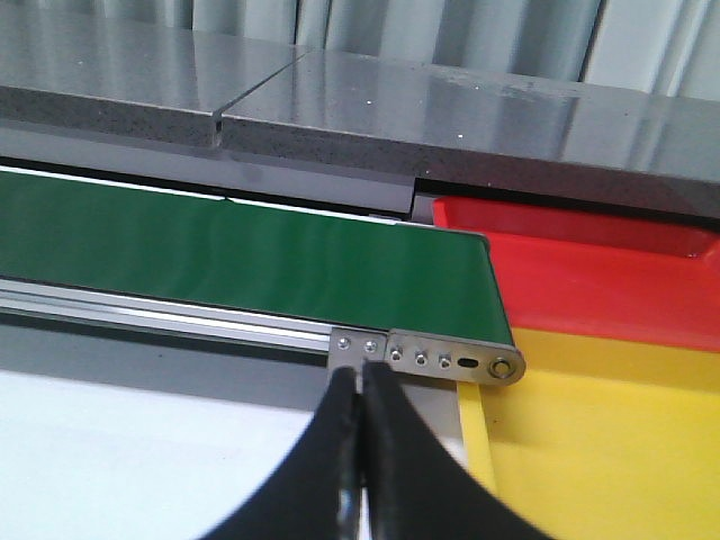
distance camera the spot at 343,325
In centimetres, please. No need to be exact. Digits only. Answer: 33
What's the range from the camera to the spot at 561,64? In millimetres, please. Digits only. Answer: 1193
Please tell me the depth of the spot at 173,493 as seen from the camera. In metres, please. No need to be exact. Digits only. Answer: 0.29
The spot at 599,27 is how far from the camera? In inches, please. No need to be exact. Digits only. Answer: 45
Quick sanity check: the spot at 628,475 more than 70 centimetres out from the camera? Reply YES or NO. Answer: NO.
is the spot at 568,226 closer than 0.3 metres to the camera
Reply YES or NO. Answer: NO.
